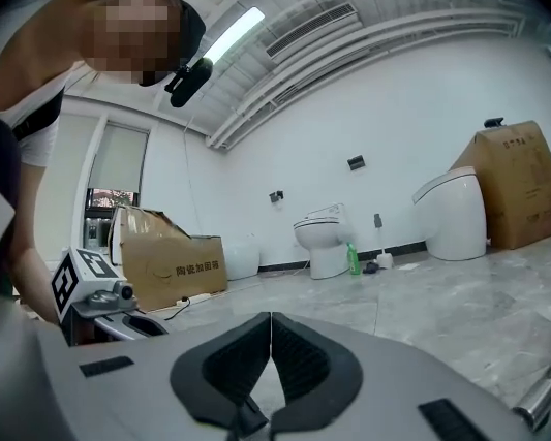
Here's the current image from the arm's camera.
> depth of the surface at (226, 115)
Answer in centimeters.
Roughly 262.0 cm from the viewpoint.
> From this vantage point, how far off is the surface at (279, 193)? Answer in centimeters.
I'd estimate 220.3 cm.
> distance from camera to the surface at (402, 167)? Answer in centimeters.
The surface at (402, 167) sits about 134.6 cm away.
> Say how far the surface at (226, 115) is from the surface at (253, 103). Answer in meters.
Around 0.709 m.
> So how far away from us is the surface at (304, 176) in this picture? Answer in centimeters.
It's about 202.7 cm away.
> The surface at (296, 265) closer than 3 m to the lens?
Yes.
